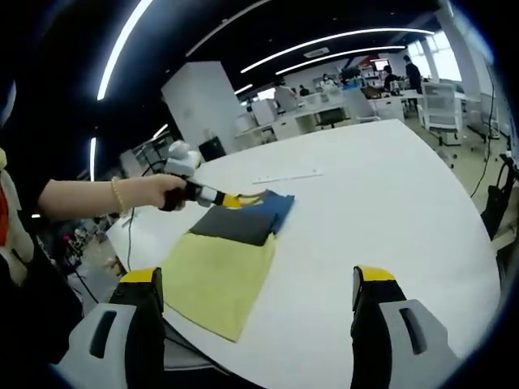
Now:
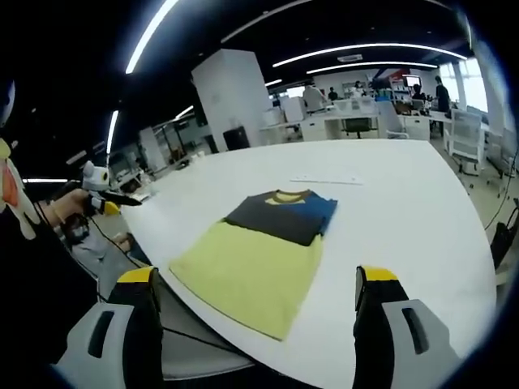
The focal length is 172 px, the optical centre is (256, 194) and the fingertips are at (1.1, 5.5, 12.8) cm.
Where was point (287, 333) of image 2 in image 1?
[239, 334]
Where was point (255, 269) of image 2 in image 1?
[213, 274]
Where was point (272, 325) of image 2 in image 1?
[227, 327]
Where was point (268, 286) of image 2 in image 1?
[224, 289]
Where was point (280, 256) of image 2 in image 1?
[235, 259]
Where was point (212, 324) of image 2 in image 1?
[179, 330]
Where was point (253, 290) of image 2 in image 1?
[211, 294]
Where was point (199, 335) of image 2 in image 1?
[175, 338]
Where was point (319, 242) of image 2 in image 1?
[272, 241]
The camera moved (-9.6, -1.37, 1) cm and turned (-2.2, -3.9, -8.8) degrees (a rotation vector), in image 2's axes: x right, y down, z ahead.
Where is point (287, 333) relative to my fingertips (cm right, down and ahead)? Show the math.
Same point in image 1: (239, 334)
Lens distortion: too large to triangulate
Estimated depth ~ 20.6 cm
Right of the camera ~ 4.9 cm
Down from the camera ~ 22.3 cm
Offset = (right, down, depth) - fingertips = (4.9, 22.3, 20.6) - (1.1, 5.5, 12.8) = (3.8, 16.8, 7.8) cm
Between the fingers? no
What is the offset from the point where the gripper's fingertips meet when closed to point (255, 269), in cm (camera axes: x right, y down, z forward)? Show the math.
Same point in image 1: (213, 274)
Lens distortion: too large to triangulate
Estimated depth ~ 35.4 cm
Right of the camera ~ -0.2 cm
Down from the camera ~ 16.6 cm
Offset = (right, down, depth) - fingertips = (-0.2, 16.6, 35.4) - (1.1, 5.5, 12.8) = (-1.3, 11.1, 22.6) cm
Between the fingers? no
